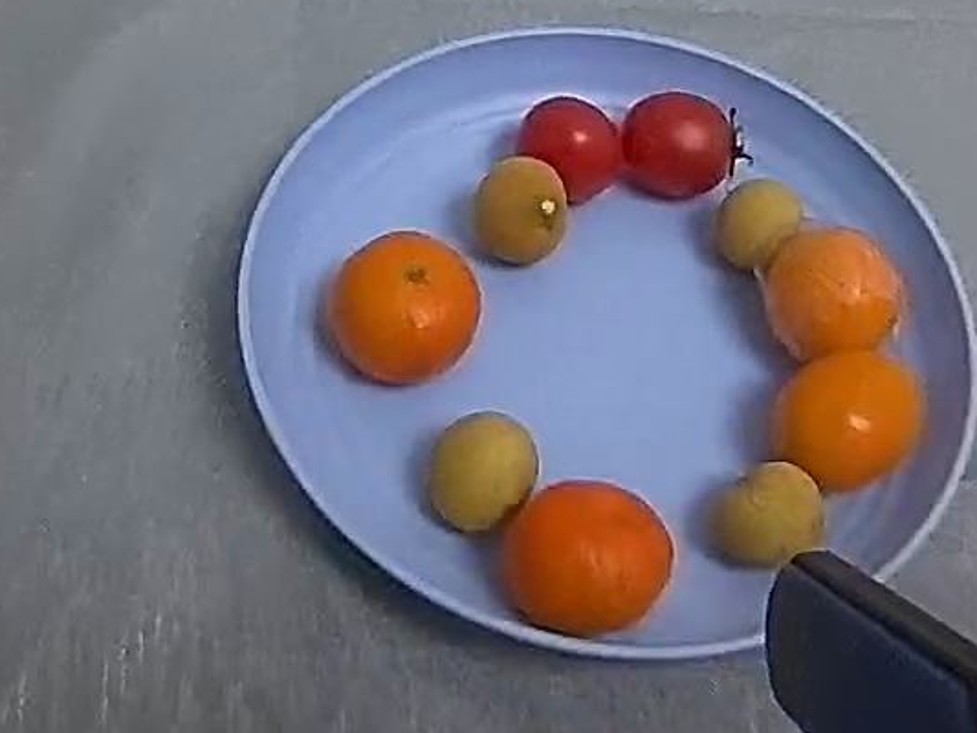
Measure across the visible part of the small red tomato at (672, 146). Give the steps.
Real size: about 3.4 cm
Edges: (624, 158), (738, 130)
Size in pixels = sqrt((738 - 624)^2 + (158 - 130)^2) = 117 px
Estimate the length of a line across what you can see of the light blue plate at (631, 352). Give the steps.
Real size: about 19.4 cm
Edges: (273, 176), (942, 510)
Size in pixels = sqrt((942 - 273)^2 + (510 - 176)^2) = 748 px
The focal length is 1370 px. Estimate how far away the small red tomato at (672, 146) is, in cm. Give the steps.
Depth = focal length * real size / size in pixels = 1370 * 3.4 / 117 = 39.8 cm
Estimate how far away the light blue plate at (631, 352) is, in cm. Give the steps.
Depth = focal length * real size / size in pixels = 1370 * 19.4 / 748 = 35.5 cm
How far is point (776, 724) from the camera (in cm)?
29.0
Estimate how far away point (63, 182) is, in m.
0.392
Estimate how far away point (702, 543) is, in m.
0.318
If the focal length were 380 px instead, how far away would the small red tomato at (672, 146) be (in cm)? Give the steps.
Depth = focal length * real size / size in pixels = 380 * 3.4 / 117 = 11.0 cm
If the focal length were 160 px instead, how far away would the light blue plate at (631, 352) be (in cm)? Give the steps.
Depth = focal length * real size / size in pixels = 160 * 19.4 / 748 = 4.1 cm
